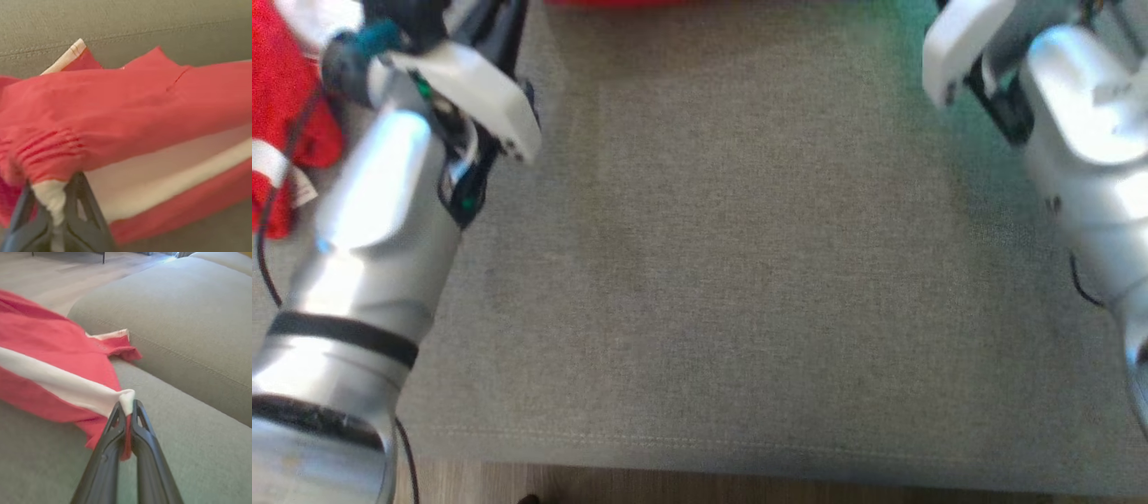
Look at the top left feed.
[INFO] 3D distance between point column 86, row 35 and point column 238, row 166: 317 millimetres
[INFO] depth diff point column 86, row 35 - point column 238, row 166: 271 millimetres
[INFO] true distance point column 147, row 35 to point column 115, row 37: 45 millimetres
